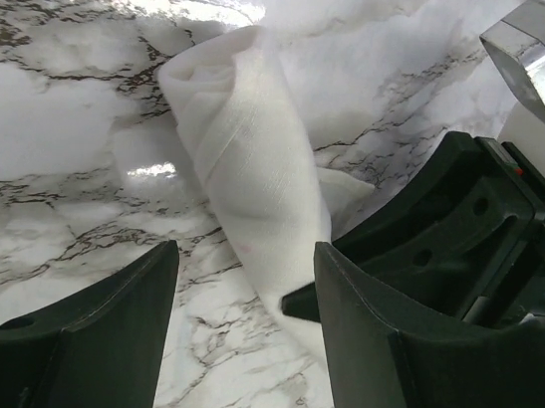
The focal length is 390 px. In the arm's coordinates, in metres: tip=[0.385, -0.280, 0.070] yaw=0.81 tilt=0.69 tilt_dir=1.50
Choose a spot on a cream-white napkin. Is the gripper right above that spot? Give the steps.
Cream-white napkin: at (240, 126)
Where the gripper would land: (192, 201)
Gap right in the image ≈ 0.008 m
Gap up in the image ≈ 0.044 m
Image right, in the arm's axes = (cos(yaw), sin(yaw)) = (cos(0.81), sin(0.81)) = (0.689, 0.724)
Image up, in the arm's axes = (-sin(yaw), cos(yaw)) = (-0.724, 0.689)
Move = gap right × image right + gap up × image up = 0.008 × (0.689, 0.724) + 0.044 × (-0.724, 0.689) = (-0.026, 0.036) m
Target = tip + move = (0.385, -0.280) + (-0.026, 0.036) = (0.359, -0.244) m
Length of the move = √((-0.026)² + 0.036²) = 0.044 m
Lined up (within 0.02 m)? 0.044 ≥ 0.02, so no
